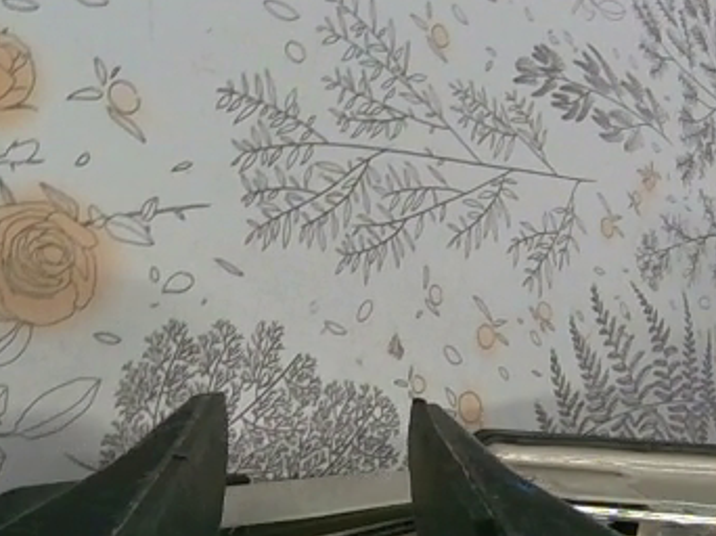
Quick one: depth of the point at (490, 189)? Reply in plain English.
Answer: 28 centimetres or so.
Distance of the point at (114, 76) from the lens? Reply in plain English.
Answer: It's 19 centimetres away.
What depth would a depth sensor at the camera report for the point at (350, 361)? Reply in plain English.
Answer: The point at (350, 361) sits about 22 centimetres away.
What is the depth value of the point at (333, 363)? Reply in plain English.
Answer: It's 22 centimetres away.
